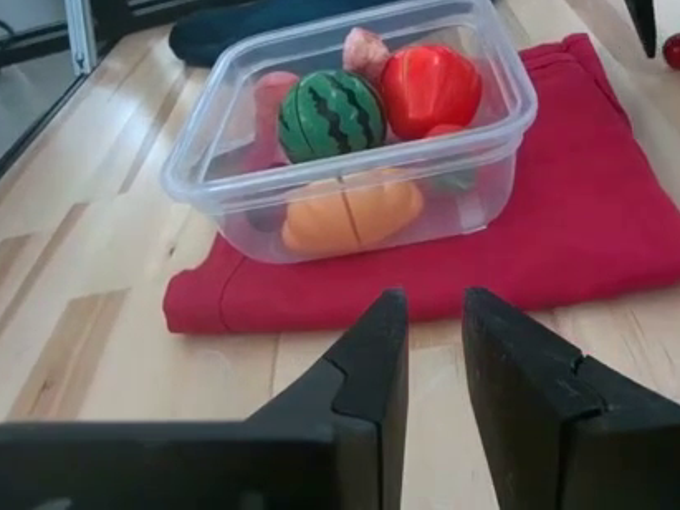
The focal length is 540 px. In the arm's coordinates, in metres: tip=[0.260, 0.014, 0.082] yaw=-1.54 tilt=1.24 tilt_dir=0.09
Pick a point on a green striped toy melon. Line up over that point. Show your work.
Green striped toy melon: at (333, 121)
Where the gripper would land: below the picture
Offset right in the picture: about -0.047 m
Offset up in the picture: about 0.177 m
Picture right, in the arm's axes = (cos(yaw), sin(yaw)) = (cos(-1.54), sin(-1.54)) = (0.031, -1.000)
Picture up, in the arm's axes = (-sin(yaw), cos(yaw)) = (1.000, 0.031)
Move = offset right * picture right + offset up * picture up = -0.047 * (0.031, -1.000) + 0.177 * (1.000, 0.031) = (0.176, 0.052) m
Goal = tip + move = (0.260, 0.014) + (0.176, 0.052) = (0.436, 0.066) m
Distance to move = sqrt(0.176^2 + 0.052^2) = 0.184 m
Lined up already (within 0.02 m)? 0.184 >= 0.02, so no
